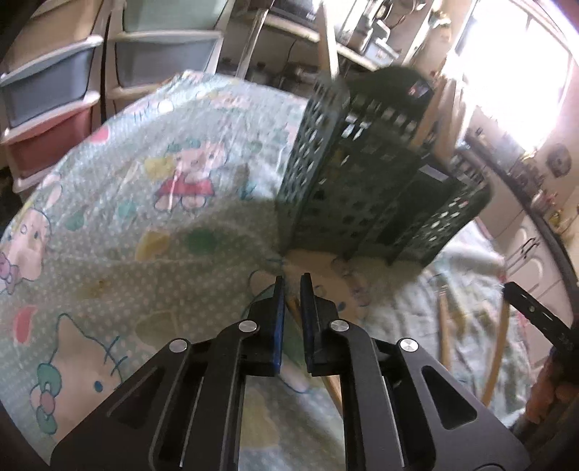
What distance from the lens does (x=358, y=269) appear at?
17.8cm

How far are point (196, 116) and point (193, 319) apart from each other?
0.272 metres

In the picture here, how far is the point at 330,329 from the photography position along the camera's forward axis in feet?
0.247

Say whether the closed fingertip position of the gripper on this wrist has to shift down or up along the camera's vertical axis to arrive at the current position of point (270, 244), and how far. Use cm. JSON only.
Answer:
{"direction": "up", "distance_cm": 2.5}

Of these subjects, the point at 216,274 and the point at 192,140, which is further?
the point at 192,140

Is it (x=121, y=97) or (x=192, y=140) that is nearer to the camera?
(x=192, y=140)

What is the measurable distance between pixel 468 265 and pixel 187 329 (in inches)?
13.78

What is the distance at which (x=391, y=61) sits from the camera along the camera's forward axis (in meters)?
1.024

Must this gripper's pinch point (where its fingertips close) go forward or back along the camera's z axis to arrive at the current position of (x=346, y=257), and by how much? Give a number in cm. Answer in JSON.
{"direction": "forward", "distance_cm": 5.0}

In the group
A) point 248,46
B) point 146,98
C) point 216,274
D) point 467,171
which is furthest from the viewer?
point 248,46

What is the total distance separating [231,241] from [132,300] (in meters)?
0.078

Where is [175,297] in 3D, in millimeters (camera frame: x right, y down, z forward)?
(-66, 39, 115)

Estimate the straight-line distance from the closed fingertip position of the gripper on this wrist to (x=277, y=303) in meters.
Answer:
0.038

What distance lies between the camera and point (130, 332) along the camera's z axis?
90 mm

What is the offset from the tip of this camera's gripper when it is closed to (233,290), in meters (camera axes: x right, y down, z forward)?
(-0.034, 0.002, 0.000)

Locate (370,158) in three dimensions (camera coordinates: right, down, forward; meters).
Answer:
(0.045, -0.040, 0.112)

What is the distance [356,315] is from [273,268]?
69mm

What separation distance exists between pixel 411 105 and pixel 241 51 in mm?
974

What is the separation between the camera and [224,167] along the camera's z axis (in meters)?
0.207

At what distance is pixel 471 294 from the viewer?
21.3 cm

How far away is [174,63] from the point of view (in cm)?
40.5

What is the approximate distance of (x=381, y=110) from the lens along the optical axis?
0.155 metres

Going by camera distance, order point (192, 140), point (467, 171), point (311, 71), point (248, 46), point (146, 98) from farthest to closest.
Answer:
point (311, 71) > point (248, 46) > point (146, 98) > point (192, 140) > point (467, 171)

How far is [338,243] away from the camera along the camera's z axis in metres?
0.169

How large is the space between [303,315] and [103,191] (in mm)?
185

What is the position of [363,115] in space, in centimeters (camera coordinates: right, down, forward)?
(6.1, -9.4, 15.7)

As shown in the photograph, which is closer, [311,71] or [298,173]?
[298,173]
